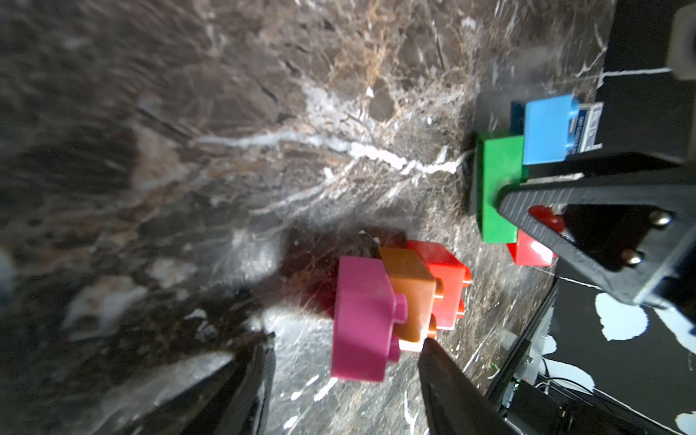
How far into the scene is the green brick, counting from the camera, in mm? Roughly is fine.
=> 140 millimeters
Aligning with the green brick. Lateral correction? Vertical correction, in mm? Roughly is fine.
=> 92 millimeters right, then 55 millimeters up
